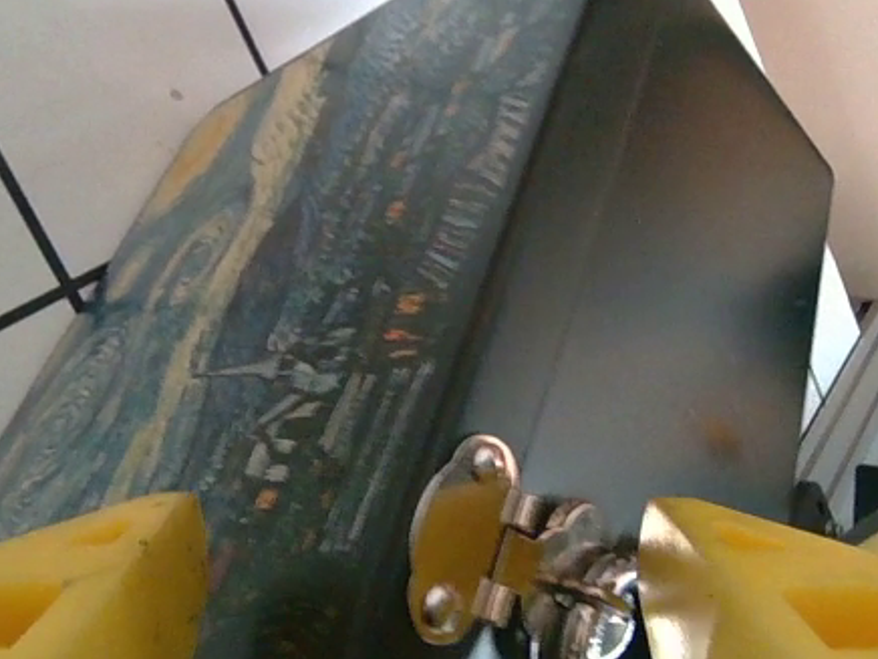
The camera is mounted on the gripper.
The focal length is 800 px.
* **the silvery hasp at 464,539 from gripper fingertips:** 6 millimetres
